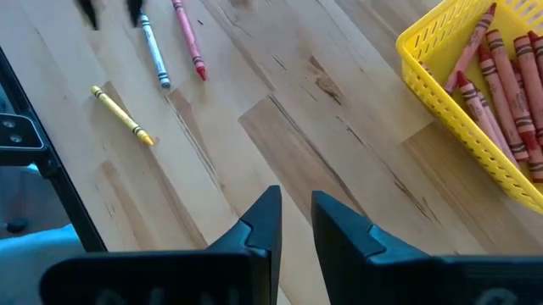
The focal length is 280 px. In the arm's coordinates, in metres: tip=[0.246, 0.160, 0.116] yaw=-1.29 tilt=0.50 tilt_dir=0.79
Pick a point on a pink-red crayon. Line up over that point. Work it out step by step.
Pink-red crayon: at (517, 146)
Going straight down, the gripper lands at: (328, 185)
Error right in the picture ≈ 0.136 m
Error up in the picture ≈ 0.030 m
Picture right, in the arm's axes = (cos(yaw), sin(yaw)) = (cos(-1.29), sin(-1.29)) = (0.277, -0.961)
Picture up, in the arm's axes = (-sin(yaw), cos(yaw)) = (0.961, 0.277)
Move = error right × picture right + error up × picture up = 0.136 × (0.277, -0.961) + 0.030 × (0.961, 0.277) = (0.067, -0.122) m
New position = tip + move = (0.246, 0.160) + (0.067, -0.122) = (0.313, 0.038) m
Length of the move = √(0.067² + (-0.122)²) = 0.139 m
Lined up before the move (within 0.02 m)? 0.139 ≥ 0.02, so no
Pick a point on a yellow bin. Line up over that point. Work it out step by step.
Yellow bin: at (430, 43)
Going straight down, the gripper lands at: (328, 185)
Error right in the picture ≈ 0.078 m
Error up in the picture ≈ 0.107 m
Picture right, in the arm's axes = (cos(yaw), sin(yaw)) = (cos(-1.29), sin(-1.29)) = (0.277, -0.961)
Picture up, in the arm's axes = (-sin(yaw), cos(yaw)) = (0.961, 0.277)
Move = error right × picture right + error up × picture up = 0.078 × (0.277, -0.961) + 0.107 × (0.961, 0.277) = (0.124, -0.045) m
New position = tip + move = (0.246, 0.160) + (0.124, -0.045) = (0.370, 0.115) m
Length of the move = √(0.124² + (-0.045)²) = 0.132 m
Lined up before the move (within 0.02 m)? 0.132 ≥ 0.02, so no
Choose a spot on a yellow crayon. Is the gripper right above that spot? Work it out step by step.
Yellow crayon: at (142, 135)
Going straight down, the gripper lands at: (328, 185)
Error right in the picture ≈ -0.176 m
Error up in the picture ≈ 0.047 m
Picture right, in the arm's axes = (cos(yaw), sin(yaw)) = (cos(-1.29), sin(-1.29)) = (0.277, -0.961)
Picture up, in the arm's axes = (-sin(yaw), cos(yaw)) = (0.961, 0.277)
Move = error right × picture right + error up × picture up = -0.176 × (0.277, -0.961) + 0.047 × (0.961, 0.277) = (-0.004, 0.182) m
New position = tip + move = (0.246, 0.160) + (-0.004, 0.182) = (0.242, 0.342) m
Length of the move = √((-0.004)² + 0.182²) = 0.182 m
Lined up (within 0.02 m)? 0.182 ≥ 0.02, so no
